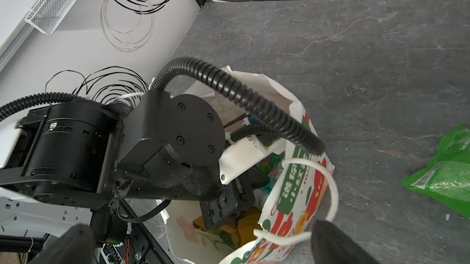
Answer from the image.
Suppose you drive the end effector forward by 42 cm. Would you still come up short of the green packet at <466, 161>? no
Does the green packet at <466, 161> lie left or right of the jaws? right
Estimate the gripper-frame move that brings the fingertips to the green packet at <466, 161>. 33.4 cm right, 10.3 cm down, 16.9 cm forward
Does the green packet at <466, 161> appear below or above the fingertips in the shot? above
